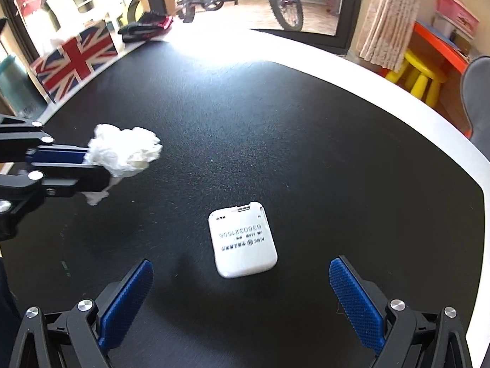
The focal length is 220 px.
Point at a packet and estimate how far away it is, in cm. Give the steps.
Location: (243, 243)
Endpoints: (234, 206), (250, 275)
Size in pixels = √((250 − 234)² + (275 − 206)²) = 71 px
Actual size ≈ 4.7 cm
Depth = focal length × actual size / size in pixels = 220 × 4.7 / 71 = 14.6 cm
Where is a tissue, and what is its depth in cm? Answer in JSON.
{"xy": [123, 154], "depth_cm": 10.3}
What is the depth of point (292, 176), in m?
0.171
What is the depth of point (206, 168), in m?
0.179
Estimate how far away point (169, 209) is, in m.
0.164
